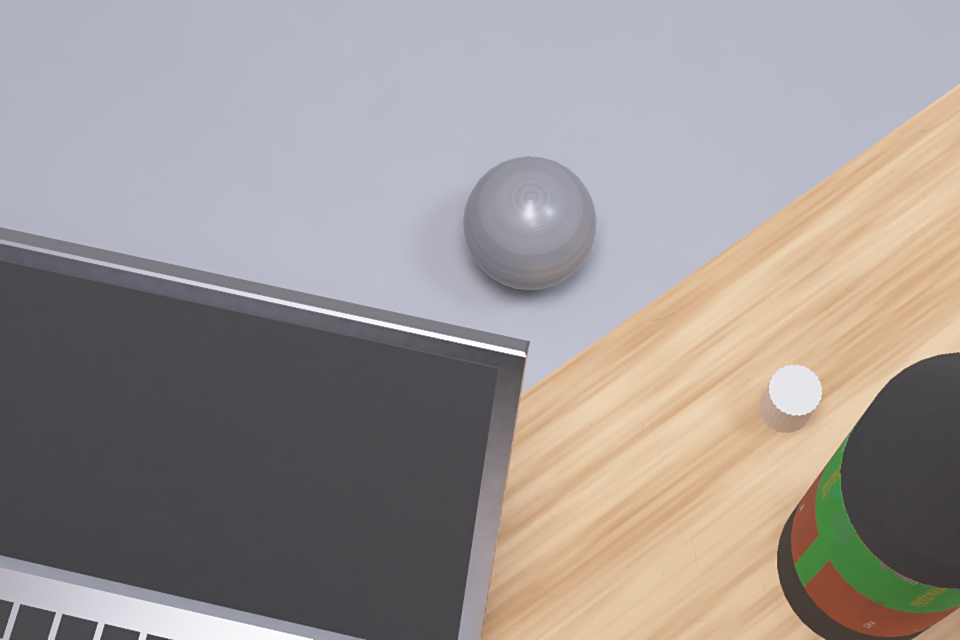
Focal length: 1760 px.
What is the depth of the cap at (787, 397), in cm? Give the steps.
Real size ≈ 2.3 cm
Opposite edges: (767, 386), (813, 411)
Size in the image = √((813 - 767)² + (411 - 386)²) = 52 px
Distance from the camera = focal length × real size / size in the image = 1760 × 2.3 / 52 = 77.8 cm
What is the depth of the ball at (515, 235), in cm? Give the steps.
Real size ≈ 5.9 cm
Opposite edges: (482, 269), (576, 175)
Size in the image = √((576 - 482)² + (269 - 175)²) = 133 px
Distance from the camera = focal length × real size / size in the image = 1760 × 5.9 / 133 = 78.1 cm
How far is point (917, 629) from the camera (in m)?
0.71
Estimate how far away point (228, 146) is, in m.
0.84
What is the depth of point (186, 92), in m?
0.85
